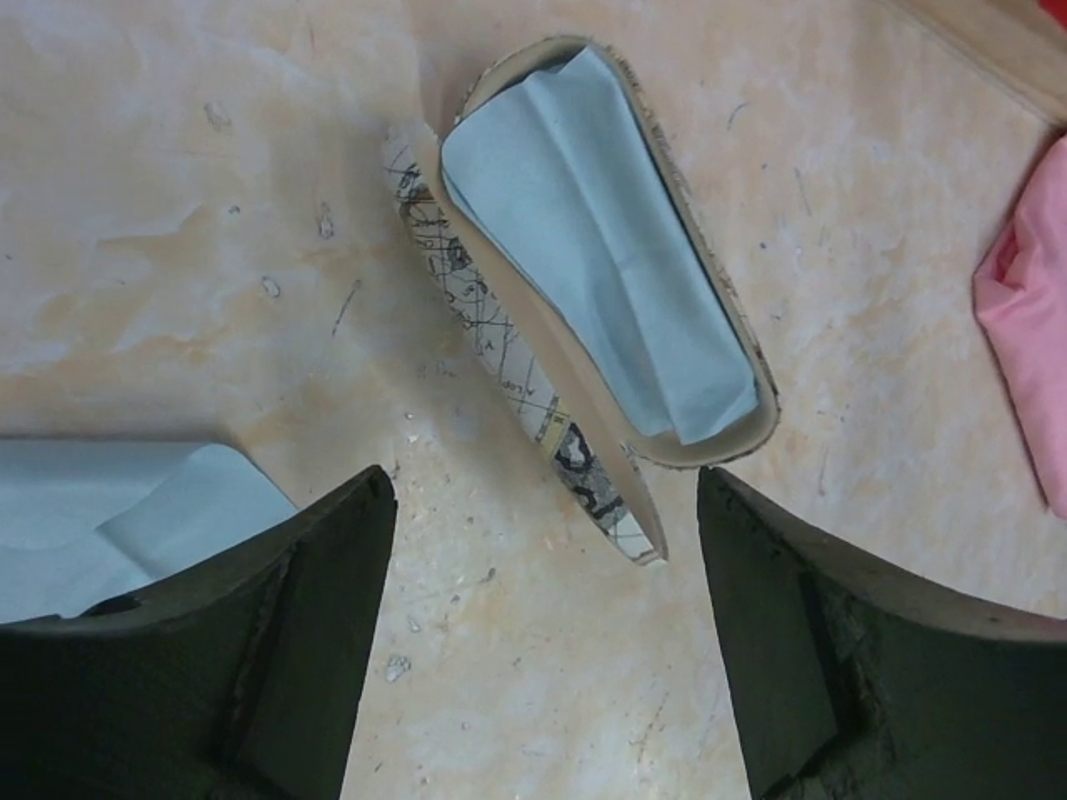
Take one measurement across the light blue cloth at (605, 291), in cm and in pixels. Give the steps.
Physical span ≈ 12.9 cm
Edges: (510, 87), (670, 429)
Apparent span = √((670 - 510)² + (429 - 87)²) = 378 px
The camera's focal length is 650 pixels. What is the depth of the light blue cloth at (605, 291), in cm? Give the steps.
Distance = focal length × physical span / apparent span = 650 × 12.9 / 378 = 22.2 cm
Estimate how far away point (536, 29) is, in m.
0.225
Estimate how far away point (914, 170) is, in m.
0.360
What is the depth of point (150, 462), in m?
0.164
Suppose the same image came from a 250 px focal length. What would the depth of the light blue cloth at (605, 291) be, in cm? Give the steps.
Distance = focal length × physical span / apparent span = 250 × 12.9 / 378 = 8.5 cm
